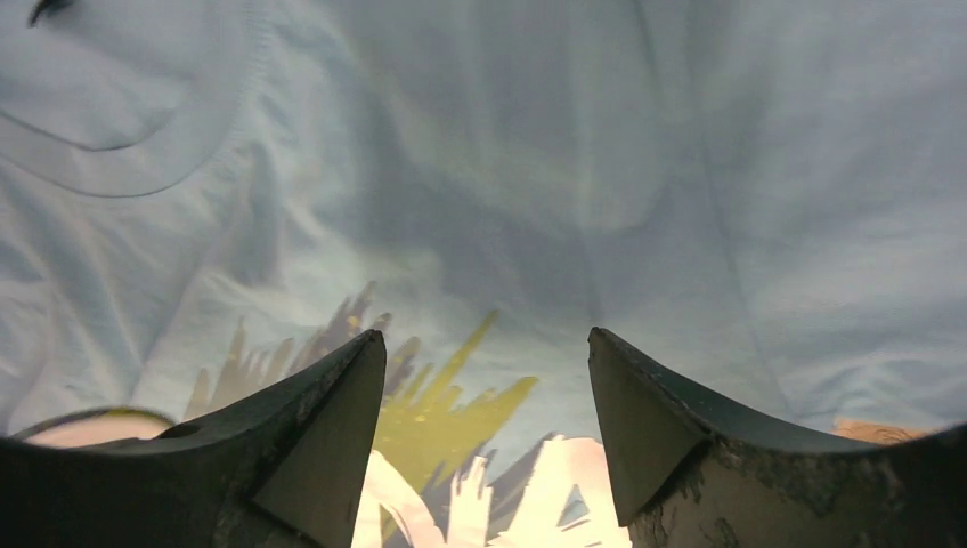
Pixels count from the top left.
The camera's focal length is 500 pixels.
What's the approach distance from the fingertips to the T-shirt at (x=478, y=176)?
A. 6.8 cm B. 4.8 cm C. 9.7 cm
B
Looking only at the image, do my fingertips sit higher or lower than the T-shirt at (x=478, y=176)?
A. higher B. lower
B
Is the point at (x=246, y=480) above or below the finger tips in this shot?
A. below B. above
A
